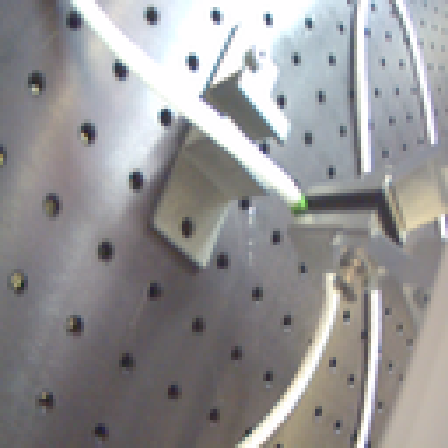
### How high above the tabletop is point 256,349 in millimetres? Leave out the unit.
0

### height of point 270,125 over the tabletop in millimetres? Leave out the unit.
27

